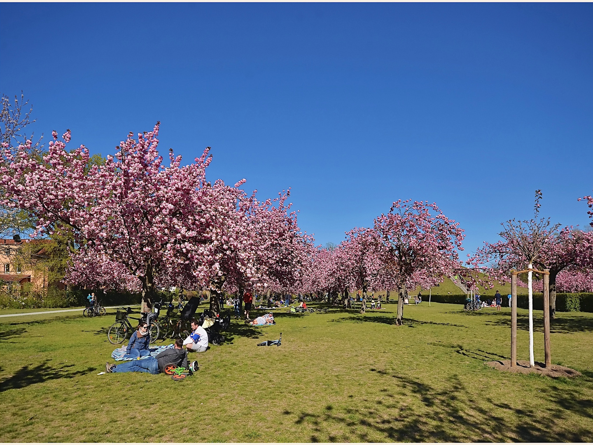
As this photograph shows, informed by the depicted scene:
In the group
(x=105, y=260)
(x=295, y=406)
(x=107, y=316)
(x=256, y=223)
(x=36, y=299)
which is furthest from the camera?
(x=36, y=299)

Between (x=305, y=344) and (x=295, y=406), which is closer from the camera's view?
(x=295, y=406)

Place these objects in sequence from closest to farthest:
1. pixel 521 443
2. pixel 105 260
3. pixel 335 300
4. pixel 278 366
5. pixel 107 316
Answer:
pixel 521 443 → pixel 278 366 → pixel 105 260 → pixel 107 316 → pixel 335 300

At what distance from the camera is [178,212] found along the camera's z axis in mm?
15148

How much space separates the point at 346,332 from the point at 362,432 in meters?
14.6

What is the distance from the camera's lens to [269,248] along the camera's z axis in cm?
2675

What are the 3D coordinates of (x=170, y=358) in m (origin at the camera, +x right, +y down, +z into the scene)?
(-3.28, 3.54, 10.72)

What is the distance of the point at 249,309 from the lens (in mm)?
28207

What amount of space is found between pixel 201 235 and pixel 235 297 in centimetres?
1998

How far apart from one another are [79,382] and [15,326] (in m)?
15.8

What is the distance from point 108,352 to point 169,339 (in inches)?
125

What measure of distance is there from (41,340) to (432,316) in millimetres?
28605

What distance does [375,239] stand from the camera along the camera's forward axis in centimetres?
2501

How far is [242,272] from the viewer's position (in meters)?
16.8

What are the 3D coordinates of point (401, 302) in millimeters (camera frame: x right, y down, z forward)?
(6300, 4798, 24598)

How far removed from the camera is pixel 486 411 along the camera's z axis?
751 cm

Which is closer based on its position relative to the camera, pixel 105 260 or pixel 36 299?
pixel 105 260

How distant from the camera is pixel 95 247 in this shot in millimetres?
14957

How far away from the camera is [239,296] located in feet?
115

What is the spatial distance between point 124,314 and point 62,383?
6.75m

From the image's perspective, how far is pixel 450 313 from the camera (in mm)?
39537

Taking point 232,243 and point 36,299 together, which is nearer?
point 232,243

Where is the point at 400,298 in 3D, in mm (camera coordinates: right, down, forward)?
(6338, 4641, 24942)
